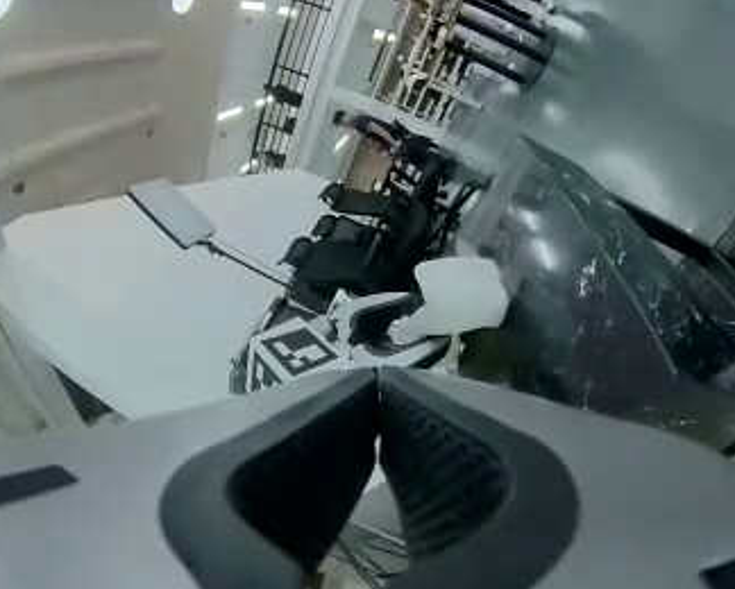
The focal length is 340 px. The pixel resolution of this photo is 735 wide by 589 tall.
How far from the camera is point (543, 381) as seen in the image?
0.282 meters

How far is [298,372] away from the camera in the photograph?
33.2 centimetres

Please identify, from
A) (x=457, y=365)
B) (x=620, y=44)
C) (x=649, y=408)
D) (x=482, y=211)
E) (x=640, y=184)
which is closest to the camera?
(x=649, y=408)

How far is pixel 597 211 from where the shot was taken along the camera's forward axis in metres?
0.340

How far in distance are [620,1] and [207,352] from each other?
301.5cm

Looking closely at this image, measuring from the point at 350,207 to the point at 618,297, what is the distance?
2623 millimetres

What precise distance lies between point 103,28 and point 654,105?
6732mm

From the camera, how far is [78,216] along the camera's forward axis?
8.194 feet

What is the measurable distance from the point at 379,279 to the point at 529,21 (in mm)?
2530

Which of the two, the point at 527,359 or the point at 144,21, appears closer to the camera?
the point at 527,359

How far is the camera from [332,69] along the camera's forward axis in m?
4.798

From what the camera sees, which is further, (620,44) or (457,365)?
(620,44)

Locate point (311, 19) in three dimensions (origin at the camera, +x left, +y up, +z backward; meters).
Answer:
(1.020, 4.687, -4.616)

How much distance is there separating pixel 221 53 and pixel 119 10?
1957mm

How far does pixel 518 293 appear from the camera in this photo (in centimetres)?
37.8

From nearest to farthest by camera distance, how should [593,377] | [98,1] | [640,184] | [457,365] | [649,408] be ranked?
[649,408], [593,377], [457,365], [640,184], [98,1]

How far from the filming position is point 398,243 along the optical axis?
237.7cm

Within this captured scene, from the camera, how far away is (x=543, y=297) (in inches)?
12.79

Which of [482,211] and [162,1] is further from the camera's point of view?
[162,1]

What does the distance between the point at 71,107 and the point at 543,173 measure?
6697mm

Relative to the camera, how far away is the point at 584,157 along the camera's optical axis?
53.62 inches

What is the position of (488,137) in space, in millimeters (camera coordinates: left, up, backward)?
(-1206, 1499, -2976)

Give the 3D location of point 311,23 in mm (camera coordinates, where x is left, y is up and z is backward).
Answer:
(1020, 4617, -4660)
